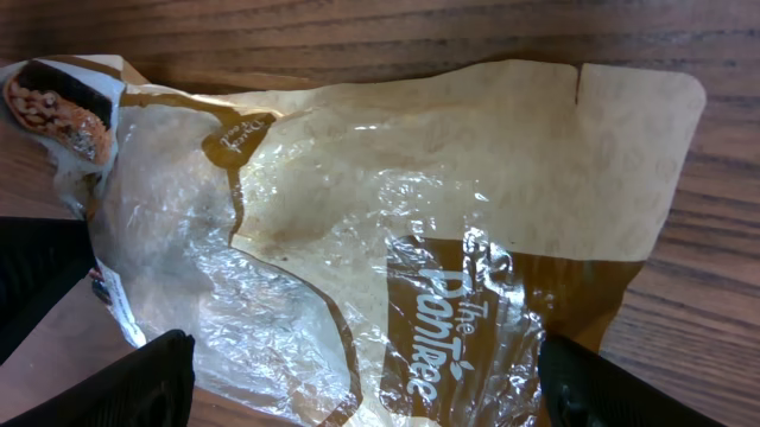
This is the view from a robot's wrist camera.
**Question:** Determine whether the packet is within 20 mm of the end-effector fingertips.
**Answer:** No.

